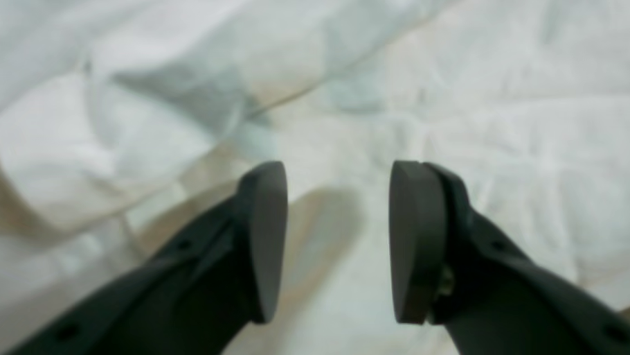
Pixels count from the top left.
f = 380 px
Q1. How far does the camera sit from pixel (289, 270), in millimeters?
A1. I'd estimate 141 millimeters.

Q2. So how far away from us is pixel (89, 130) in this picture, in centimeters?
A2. Roughly 10.2 centimeters.

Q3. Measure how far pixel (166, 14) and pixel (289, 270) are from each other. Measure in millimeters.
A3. Looks like 90 millimeters.

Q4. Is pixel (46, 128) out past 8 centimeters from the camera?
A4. Yes

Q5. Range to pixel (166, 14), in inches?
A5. That's 4.1 inches.

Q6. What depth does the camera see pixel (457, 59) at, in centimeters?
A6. Approximately 12.1 centimeters.

